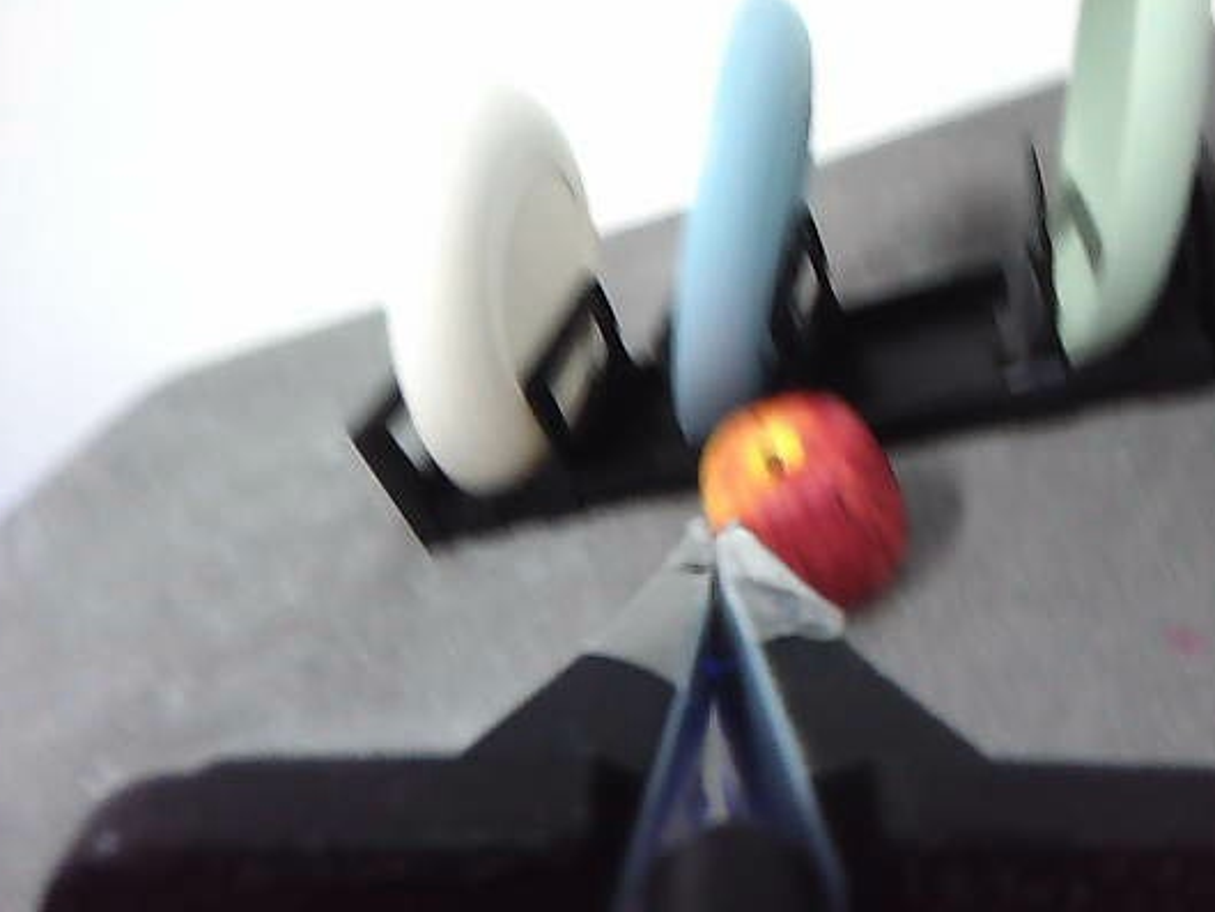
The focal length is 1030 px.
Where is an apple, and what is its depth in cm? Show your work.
Location: (793, 469)
Edges: (718, 428), (906, 543)
Apparent size = √((906 − 718)² + (543 − 428)²) = 220 px
Real size ≈ 7.9 cm
Distance = focal length × real size ÷ apparent size = 1030 × 7.9 ÷ 220 = 37.0 cm
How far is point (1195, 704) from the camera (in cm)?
28.9
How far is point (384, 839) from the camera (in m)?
0.053
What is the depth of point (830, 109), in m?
0.802
